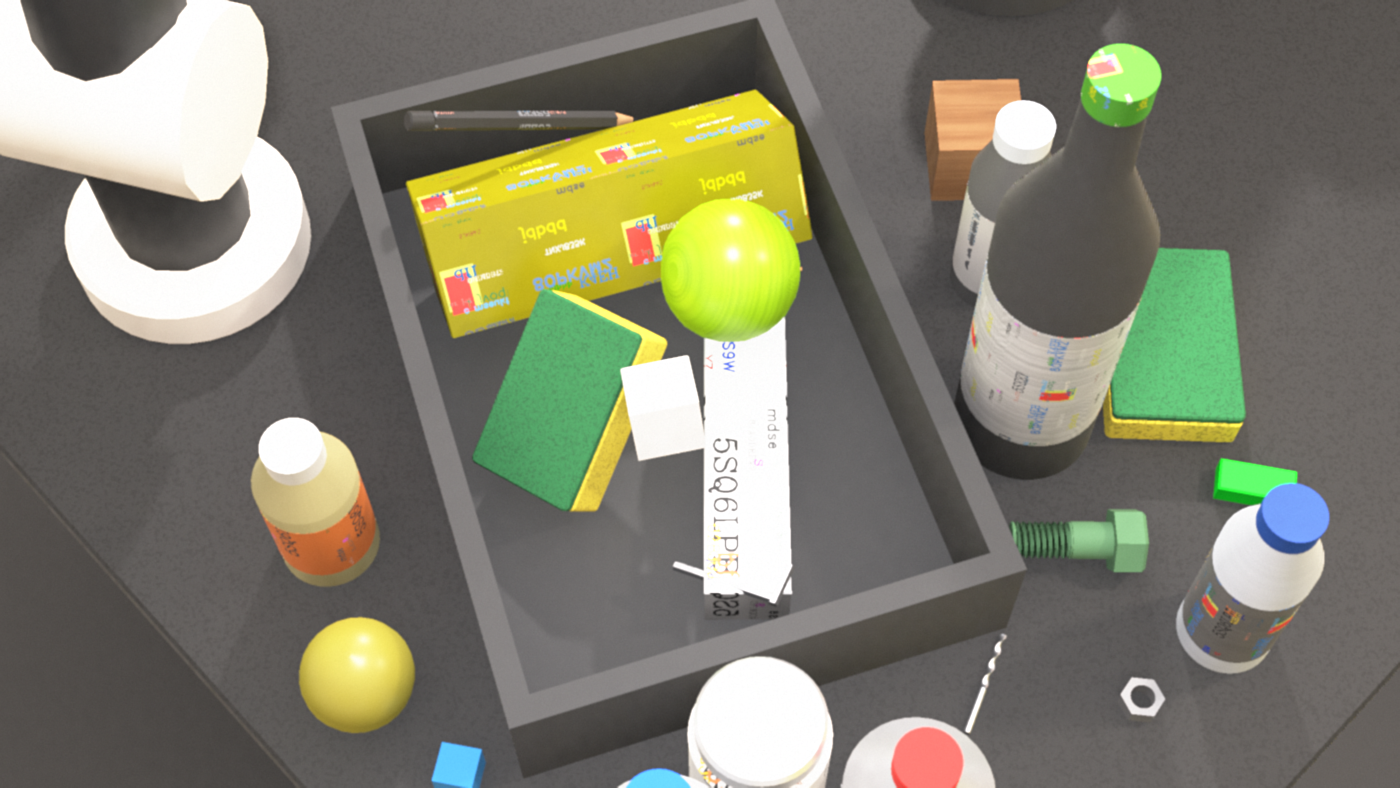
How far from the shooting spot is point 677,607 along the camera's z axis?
3.263 feet

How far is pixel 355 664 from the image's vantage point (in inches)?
36.38

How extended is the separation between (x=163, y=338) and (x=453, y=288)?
7.07 inches

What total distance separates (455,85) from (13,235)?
0.915 feet

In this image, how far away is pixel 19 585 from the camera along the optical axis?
5.610 ft

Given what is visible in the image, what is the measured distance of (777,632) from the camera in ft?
2.987

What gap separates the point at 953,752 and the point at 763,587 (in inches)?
6.83

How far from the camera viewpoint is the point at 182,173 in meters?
0.938

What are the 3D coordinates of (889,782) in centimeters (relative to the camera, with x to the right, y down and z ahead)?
(8.2, 16.9, 82.8)

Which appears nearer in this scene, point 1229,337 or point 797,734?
point 797,734

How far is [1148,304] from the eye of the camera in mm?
1053

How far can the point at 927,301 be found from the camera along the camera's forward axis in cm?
108.8

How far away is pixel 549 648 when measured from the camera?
98.4 cm

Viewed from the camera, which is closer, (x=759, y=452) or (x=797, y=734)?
(x=797, y=734)

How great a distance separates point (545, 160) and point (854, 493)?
249 millimetres

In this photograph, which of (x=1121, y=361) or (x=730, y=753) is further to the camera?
(x=1121, y=361)

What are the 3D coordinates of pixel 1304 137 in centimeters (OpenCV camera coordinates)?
(36.2, -15.3, 114.2)
